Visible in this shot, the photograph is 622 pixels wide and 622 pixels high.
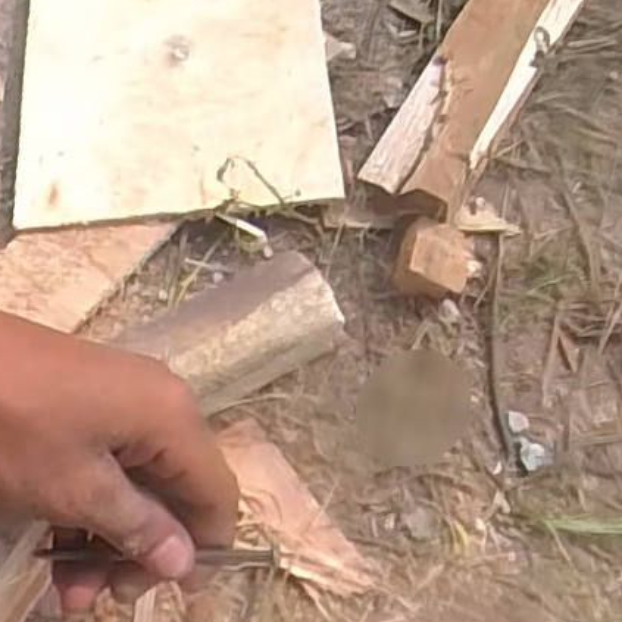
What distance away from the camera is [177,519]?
0.335m

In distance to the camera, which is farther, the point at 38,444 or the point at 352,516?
the point at 352,516

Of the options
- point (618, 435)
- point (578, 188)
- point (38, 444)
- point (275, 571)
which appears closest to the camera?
point (38, 444)

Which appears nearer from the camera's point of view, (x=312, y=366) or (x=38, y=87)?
(x=312, y=366)

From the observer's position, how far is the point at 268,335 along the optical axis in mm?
434

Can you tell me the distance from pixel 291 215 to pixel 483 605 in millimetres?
218

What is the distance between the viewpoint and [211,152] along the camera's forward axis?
0.503m

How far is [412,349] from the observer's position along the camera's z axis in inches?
18.58

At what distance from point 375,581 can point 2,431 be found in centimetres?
20.4

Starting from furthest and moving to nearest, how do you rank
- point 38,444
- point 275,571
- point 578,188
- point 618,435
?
point 578,188 → point 618,435 → point 275,571 → point 38,444

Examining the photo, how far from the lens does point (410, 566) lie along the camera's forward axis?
16.69 inches

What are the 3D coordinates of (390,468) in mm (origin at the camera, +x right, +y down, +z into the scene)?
(39, 78, 444)

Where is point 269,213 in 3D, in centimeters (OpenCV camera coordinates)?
(-2.2, -5.3, 48.3)

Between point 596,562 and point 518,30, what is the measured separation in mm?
292

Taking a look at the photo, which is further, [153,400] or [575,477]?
[575,477]

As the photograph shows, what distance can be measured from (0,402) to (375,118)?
0.311m

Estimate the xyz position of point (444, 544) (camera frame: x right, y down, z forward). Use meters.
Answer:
(0.063, 0.111, 0.429)

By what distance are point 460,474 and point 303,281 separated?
0.401 ft

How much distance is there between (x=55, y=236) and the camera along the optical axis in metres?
0.481

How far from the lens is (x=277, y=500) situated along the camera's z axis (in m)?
0.431

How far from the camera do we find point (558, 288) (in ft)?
1.583

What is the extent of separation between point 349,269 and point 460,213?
70 millimetres

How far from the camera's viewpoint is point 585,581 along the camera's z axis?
428mm
